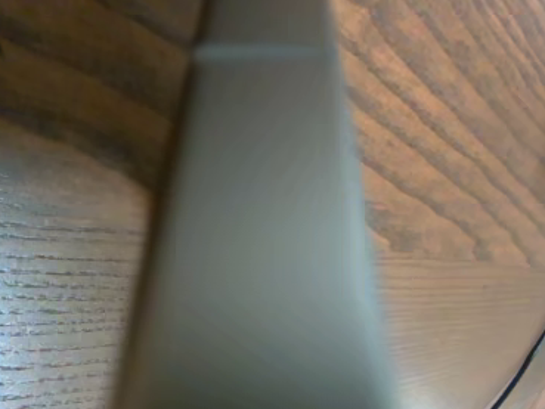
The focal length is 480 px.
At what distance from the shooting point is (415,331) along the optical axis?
0.25 meters

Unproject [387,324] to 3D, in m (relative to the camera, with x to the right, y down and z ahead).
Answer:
(0.054, 0.056, 0.227)

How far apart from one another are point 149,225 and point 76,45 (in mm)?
45

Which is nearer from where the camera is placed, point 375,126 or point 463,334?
point 375,126

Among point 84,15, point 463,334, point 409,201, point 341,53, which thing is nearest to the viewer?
point 84,15

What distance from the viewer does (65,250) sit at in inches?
4.14

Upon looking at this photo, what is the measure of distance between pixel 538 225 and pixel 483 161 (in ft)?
0.39

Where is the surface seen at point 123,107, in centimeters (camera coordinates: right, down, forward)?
(-3.1, -2.0, 9.8)

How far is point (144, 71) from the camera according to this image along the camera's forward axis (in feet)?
0.32

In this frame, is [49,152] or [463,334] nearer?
[49,152]

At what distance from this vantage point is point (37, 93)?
8.7 cm

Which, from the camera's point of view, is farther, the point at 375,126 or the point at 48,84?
the point at 375,126

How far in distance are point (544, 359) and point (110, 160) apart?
549 mm

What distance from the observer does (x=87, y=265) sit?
0.361ft

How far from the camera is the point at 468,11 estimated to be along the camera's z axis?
0.513 ft

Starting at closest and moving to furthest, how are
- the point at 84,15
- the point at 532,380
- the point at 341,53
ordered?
the point at 84,15 → the point at 341,53 → the point at 532,380

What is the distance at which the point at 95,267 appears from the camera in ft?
0.37

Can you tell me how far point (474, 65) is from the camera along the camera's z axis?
0.17 m

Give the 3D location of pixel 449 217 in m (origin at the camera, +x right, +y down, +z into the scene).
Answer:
(0.080, 0.006, 0.218)

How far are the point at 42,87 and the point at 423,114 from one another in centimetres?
12.4

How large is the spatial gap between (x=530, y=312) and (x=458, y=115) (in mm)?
277

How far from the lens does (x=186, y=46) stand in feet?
0.33

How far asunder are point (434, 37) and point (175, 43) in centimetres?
9.2
